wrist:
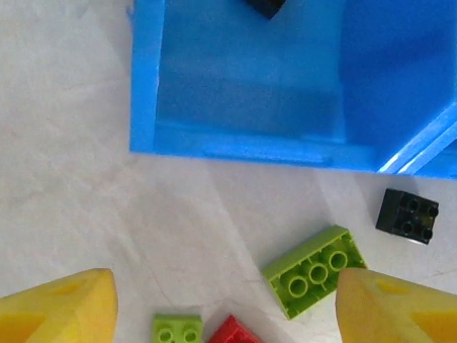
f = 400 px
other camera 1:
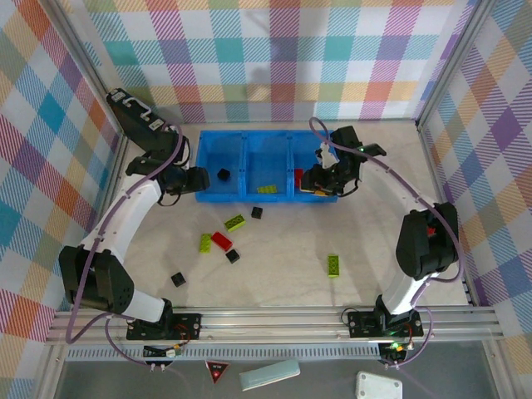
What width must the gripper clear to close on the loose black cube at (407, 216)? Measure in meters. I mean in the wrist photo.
The loose black cube at (407, 216) is approximately 0.038 m in width.
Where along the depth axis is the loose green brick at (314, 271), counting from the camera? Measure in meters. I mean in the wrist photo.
The distance from the camera to the loose green brick at (314, 271) is 0.267 m.
